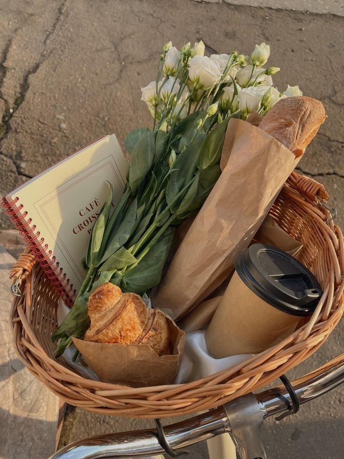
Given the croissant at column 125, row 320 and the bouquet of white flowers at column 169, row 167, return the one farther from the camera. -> The bouquet of white flowers, by depth.
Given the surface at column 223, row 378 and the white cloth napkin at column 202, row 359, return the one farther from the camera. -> The white cloth napkin at column 202, row 359, by depth.
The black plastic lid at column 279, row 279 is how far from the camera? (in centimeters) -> Around 64.0 centimeters.
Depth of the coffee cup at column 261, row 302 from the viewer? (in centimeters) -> It's roughly 63.6 centimeters from the lens.
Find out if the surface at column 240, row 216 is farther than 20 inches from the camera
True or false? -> true
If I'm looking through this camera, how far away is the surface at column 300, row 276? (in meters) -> Somewhere near 0.658 meters.
